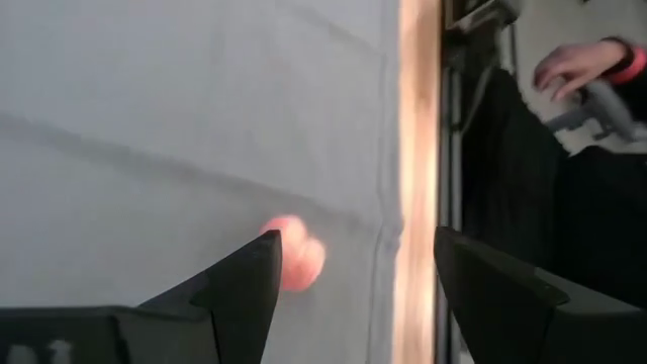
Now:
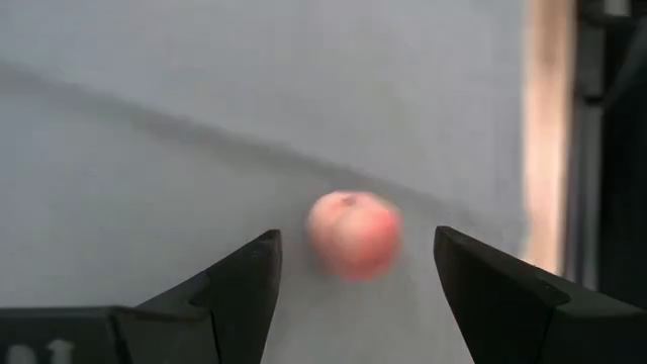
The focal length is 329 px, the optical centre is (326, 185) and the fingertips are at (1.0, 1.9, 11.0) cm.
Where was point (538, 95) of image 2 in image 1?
[416, 123]
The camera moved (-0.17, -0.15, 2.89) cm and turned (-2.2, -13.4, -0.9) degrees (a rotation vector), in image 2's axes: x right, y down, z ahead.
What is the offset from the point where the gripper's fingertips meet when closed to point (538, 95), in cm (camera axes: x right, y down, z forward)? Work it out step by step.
In image 1: (416, 123)
Lens distortion: small, but the point shifts too little to triangulate reliably
Depth by eye ~ 17.3 cm
Right of the camera ~ 11.3 cm
Down from the camera ~ -4.8 cm
From the fingertips = (right, down, depth) - fingertips = (11.3, -4.8, 17.3) - (1.0, 1.9, 11.0) = (10.3, -6.7, 6.3) cm
Between the fingers? no
